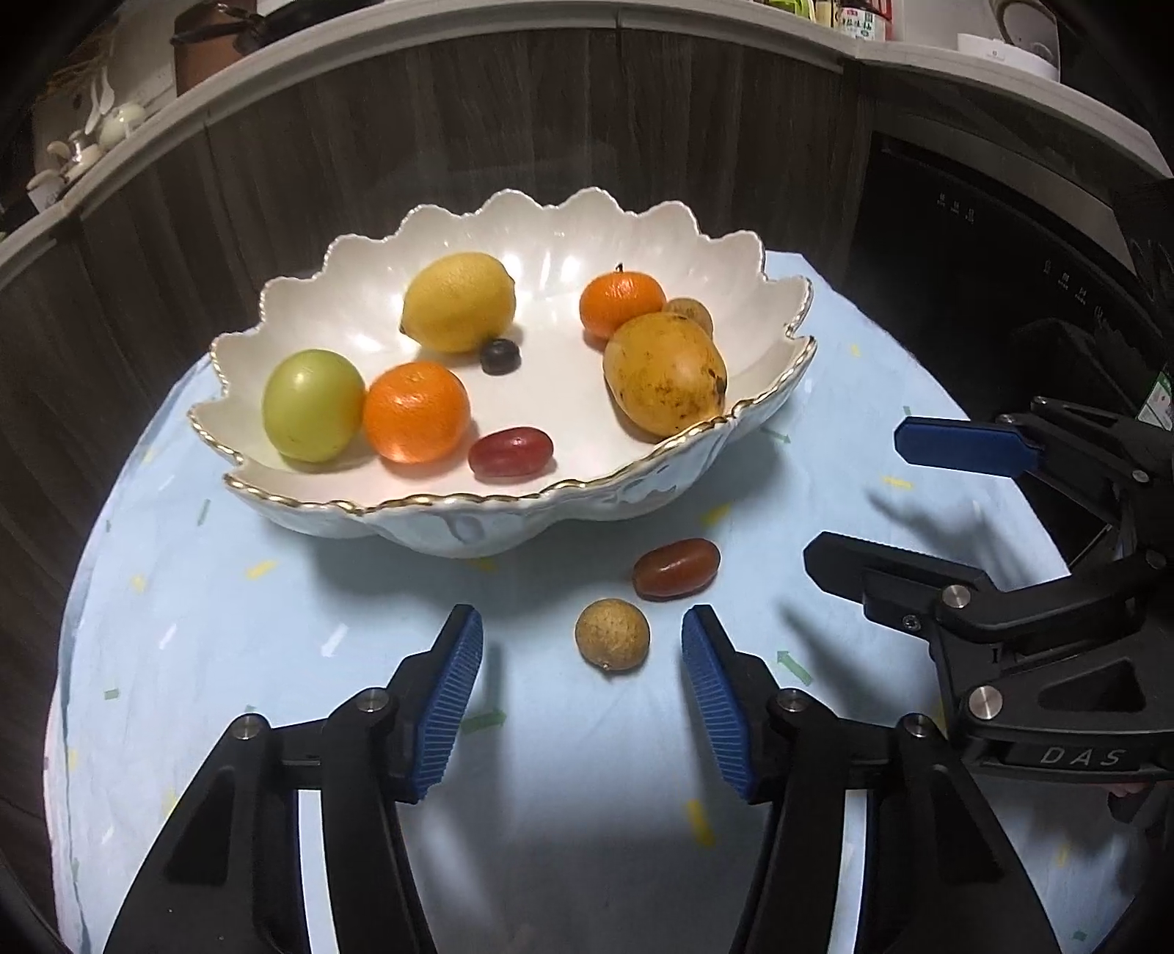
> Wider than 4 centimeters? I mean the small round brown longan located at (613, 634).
no
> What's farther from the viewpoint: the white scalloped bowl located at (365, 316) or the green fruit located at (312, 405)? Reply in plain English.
Measured from the camera, the farther of the white scalloped bowl located at (365, 316) and the green fruit located at (312, 405) is the white scalloped bowl.
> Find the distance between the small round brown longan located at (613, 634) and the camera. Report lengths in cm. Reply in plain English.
The depth of the small round brown longan located at (613, 634) is 12.5 centimeters.
